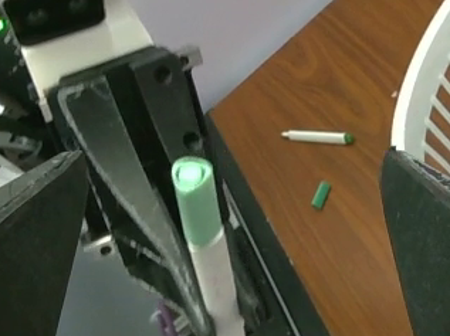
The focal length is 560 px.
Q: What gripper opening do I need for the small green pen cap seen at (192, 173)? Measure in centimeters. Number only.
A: 1.1
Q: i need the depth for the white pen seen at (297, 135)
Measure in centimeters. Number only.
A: 72.7
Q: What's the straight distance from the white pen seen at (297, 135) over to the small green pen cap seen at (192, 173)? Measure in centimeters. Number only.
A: 57.0
